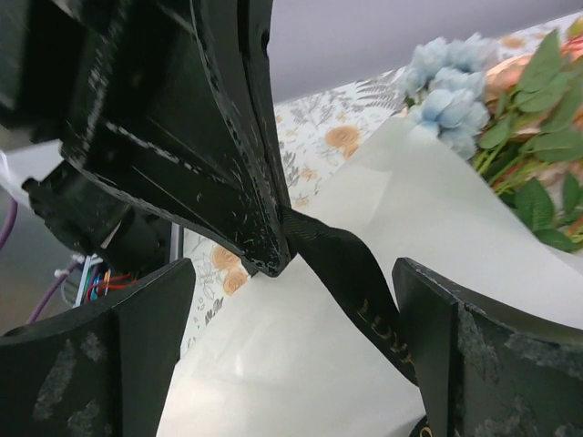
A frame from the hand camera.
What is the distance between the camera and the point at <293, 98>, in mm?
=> 571 millimetres.
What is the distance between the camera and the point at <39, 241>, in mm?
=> 497 millimetres.
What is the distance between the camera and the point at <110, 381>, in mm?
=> 84 millimetres.
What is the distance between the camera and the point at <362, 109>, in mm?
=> 509 millimetres.
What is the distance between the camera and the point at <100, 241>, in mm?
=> 329 millimetres.
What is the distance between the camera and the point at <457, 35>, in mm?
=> 594 millimetres.
